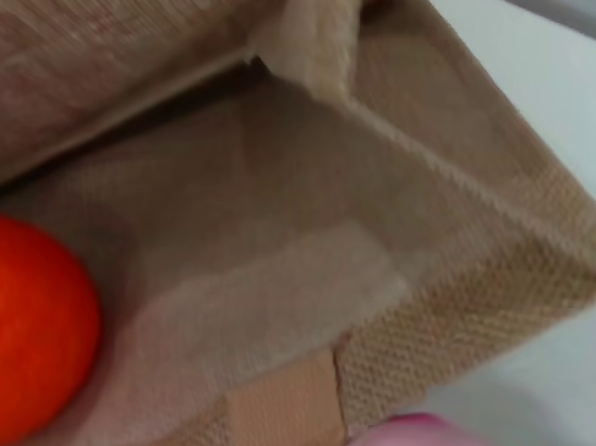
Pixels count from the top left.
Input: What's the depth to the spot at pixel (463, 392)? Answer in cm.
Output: Roughly 25.2 centimetres.
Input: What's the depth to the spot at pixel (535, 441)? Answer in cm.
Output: Roughly 23.8 centimetres.
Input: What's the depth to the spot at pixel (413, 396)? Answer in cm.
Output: Roughly 20.8 centimetres.
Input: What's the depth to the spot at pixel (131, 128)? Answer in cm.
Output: Roughly 34.9 centimetres.
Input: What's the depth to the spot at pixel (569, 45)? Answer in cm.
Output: Roughly 33.7 centimetres.
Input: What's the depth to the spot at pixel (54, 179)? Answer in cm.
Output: Roughly 34.6 centimetres.
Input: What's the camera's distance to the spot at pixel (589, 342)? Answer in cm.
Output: Looks like 25.4 centimetres.
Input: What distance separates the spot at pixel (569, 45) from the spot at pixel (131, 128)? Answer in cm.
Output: It comes to 20.4 centimetres.
